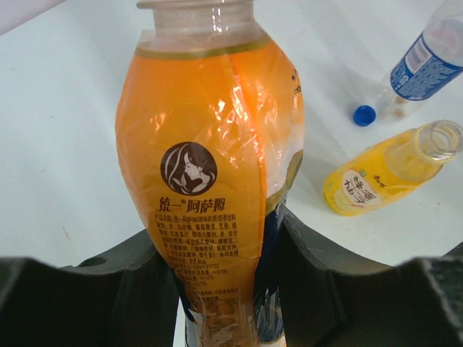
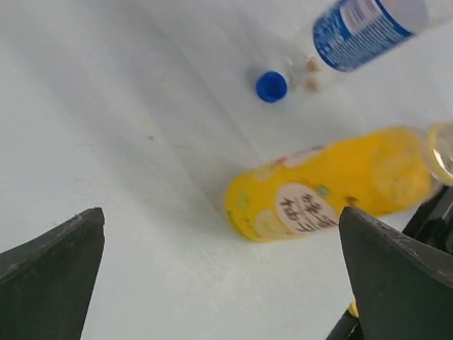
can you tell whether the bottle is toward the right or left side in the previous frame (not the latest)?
right
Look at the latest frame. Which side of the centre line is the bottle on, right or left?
right
